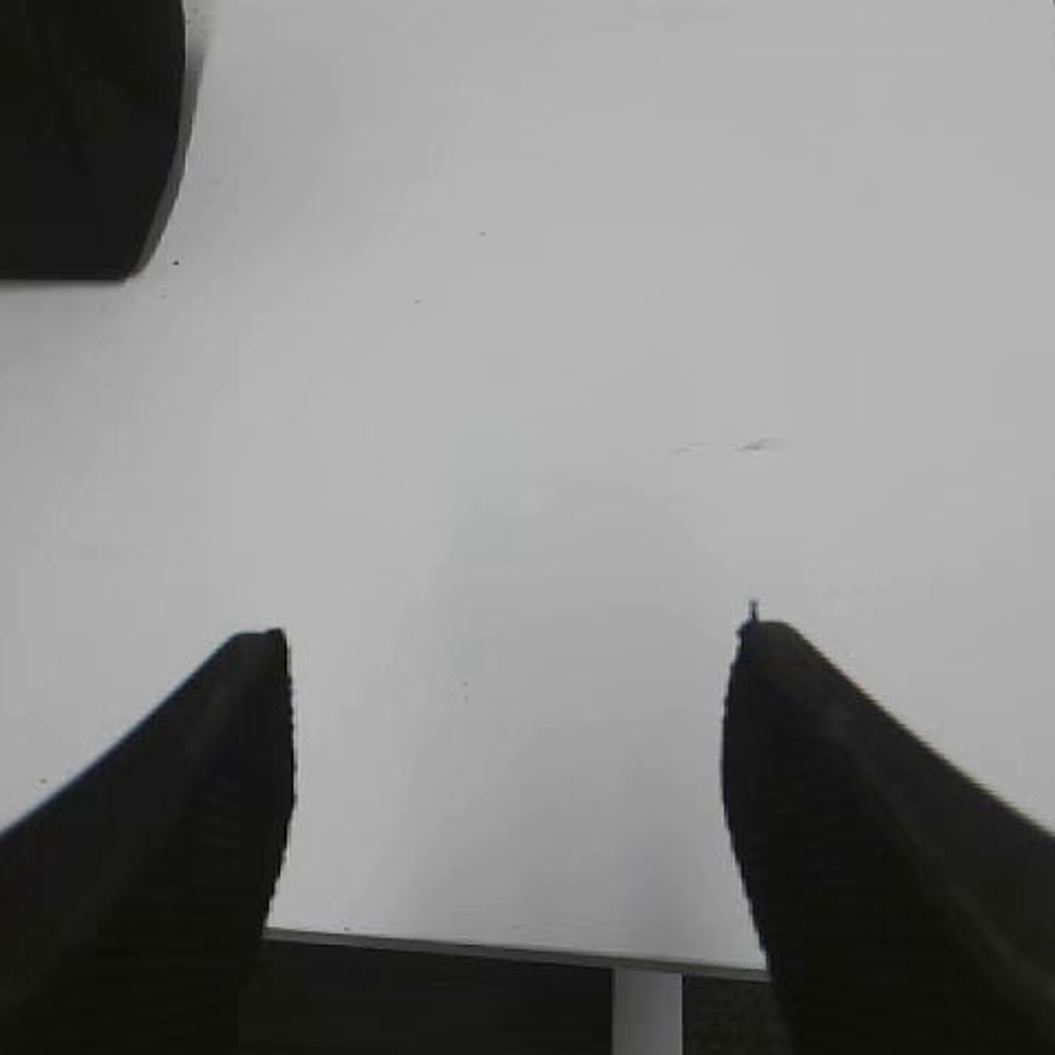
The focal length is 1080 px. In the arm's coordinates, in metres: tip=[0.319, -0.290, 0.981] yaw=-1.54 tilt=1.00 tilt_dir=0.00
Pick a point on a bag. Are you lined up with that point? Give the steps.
Bag: at (5, 131)
Going straight down, the gripper lands at: (467, 999)
Error right in the picture ~ -0.158 m
Error up in the picture ~ 0.258 m
Picture right, in the arm's axes = (cos(yaw), sin(yaw)) = (cos(-1.54), sin(-1.54)) = (0.031, -1.000)
Picture up, in the arm's axes = (-sin(yaw), cos(yaw)) = (1.000, 0.031)
Move = error right * picture right + error up * picture up = -0.158 * (0.031, -1.000) + 0.258 * (1.000, 0.031) = (0.253, 0.166) m
Goal = tip + move = (0.319, -0.290) + (0.253, 0.166) = (0.572, -0.124) m
Distance to move = sqrt(0.253**2 + 0.166**2) = 0.303 m
Lined up (within 0.02 m)? 0.303 >= 0.02, so no
